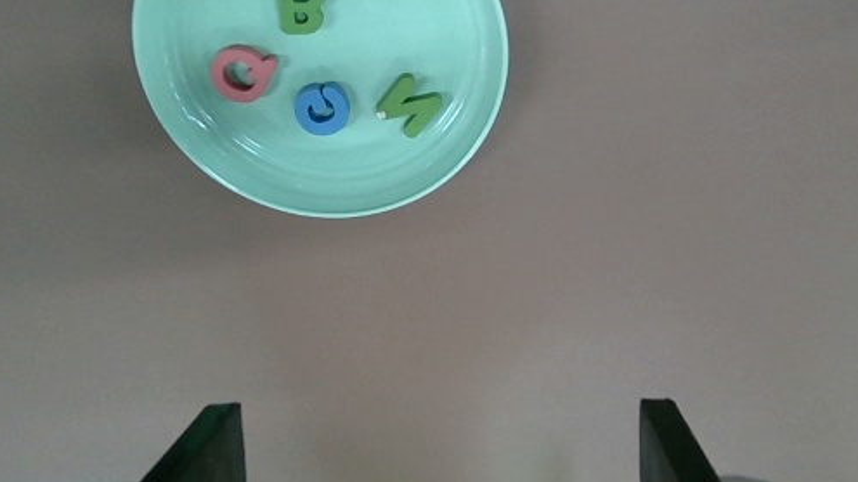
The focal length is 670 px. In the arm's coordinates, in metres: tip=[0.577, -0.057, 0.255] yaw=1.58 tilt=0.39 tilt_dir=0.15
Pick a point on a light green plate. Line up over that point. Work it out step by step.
Light green plate: pixel (415, 7)
Where the gripper would land: (434, 60)
Error right in the picture ≈ -0.009 m
Error up in the picture ≈ 0.031 m
Picture right, in the arm's axes = (cos(yaw), sin(yaw)) = (cos(1.58), sin(1.58)) = (-0.009, 1.000)
Picture up, in the arm's axes = (-sin(yaw), cos(yaw)) = (-1.000, -0.009)
Move = error right × picture right + error up × picture up = -0.009 × (-0.009, 1.000) + 0.031 × (-1.000, -0.009) = (-0.031, -0.009) m
Goal = tip + move = (0.577, -0.057) + (-0.031, -0.009) = (0.546, -0.066) m
Length of the move = √((-0.031)² + (-0.009)²) = 0.032 m
Lined up before moving (within 0.02 m)? 0.032 ≥ 0.02, so no
